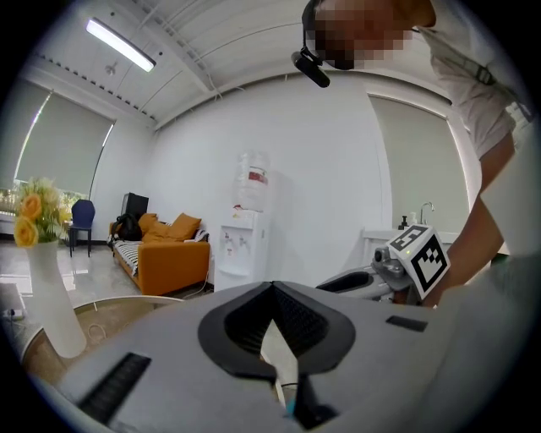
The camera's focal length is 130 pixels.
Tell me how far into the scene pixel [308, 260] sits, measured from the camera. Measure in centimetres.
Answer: 97 centimetres
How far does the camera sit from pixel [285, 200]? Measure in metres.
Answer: 1.08 metres
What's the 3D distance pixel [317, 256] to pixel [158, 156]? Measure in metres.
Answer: 3.31 metres
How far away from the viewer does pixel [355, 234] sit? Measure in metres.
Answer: 0.87 metres
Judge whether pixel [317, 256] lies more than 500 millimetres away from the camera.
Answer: Yep
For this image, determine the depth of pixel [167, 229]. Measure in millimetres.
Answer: 1297 millimetres
